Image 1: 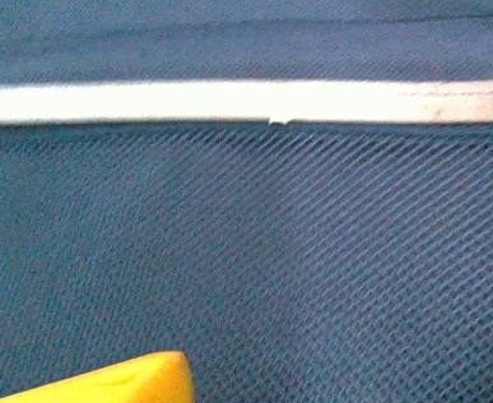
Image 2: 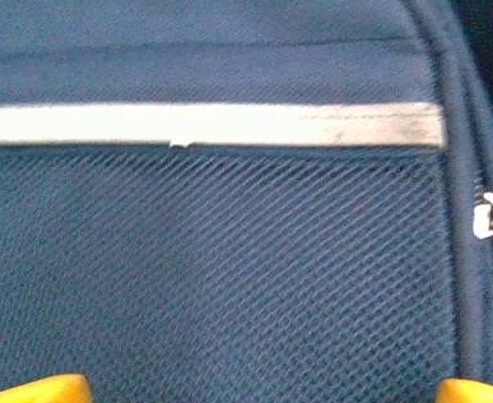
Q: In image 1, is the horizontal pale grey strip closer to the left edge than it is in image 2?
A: No
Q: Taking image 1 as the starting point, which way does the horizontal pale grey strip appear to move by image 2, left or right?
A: Left
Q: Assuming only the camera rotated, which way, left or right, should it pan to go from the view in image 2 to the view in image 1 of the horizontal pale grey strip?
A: Left
